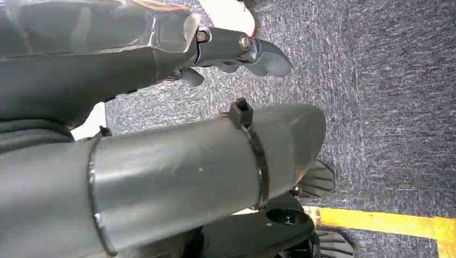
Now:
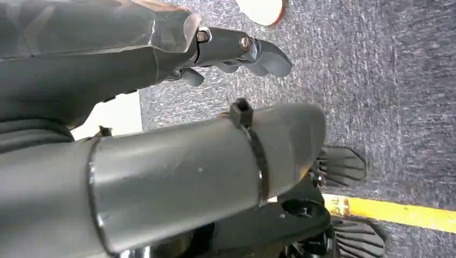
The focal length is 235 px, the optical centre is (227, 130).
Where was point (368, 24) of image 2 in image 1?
[332, 47]
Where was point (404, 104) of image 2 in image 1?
[365, 119]
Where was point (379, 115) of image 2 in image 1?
[345, 129]
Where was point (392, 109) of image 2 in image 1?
[356, 124]
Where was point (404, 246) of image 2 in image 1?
[371, 252]
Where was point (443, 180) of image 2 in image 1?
[400, 187]
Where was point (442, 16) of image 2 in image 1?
[392, 44]
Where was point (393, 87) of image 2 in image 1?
[356, 103]
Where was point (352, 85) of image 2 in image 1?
[320, 101]
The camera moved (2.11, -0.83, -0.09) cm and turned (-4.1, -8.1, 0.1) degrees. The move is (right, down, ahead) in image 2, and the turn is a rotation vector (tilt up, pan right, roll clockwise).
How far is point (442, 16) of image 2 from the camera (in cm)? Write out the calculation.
Same point in image 1: (392, 44)
Lens distortion: small
Without the rotation = (392, 44) rotated by (4.1, 8.1, -0.1) degrees = (454, 12)
Shift in x = 454 - 442 = 12 px
Pixels from centre = 454 - 227 = 227 px
Depth = (focal length * move right - pixels from centre * move ahead) / shift = (235 * 2.11 - 227 * (-0.09)) / 12 = (495.85 - (-20.43)) / 12 = 516.28 / 12 = 43.0 cm
